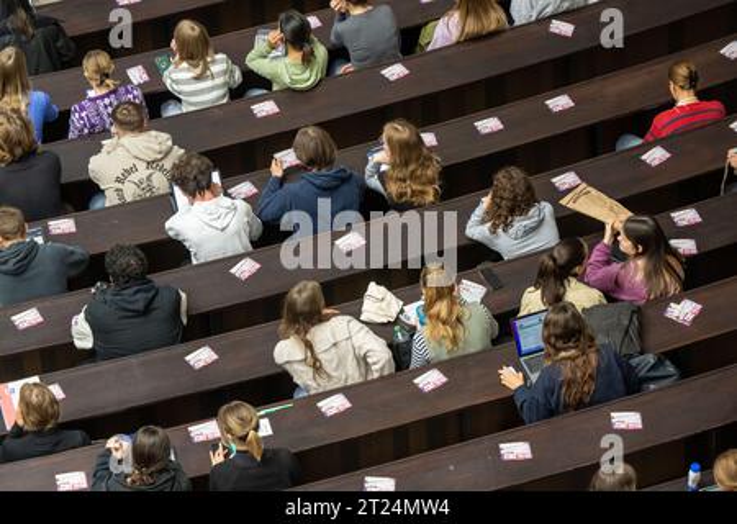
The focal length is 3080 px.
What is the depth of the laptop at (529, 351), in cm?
1142.4
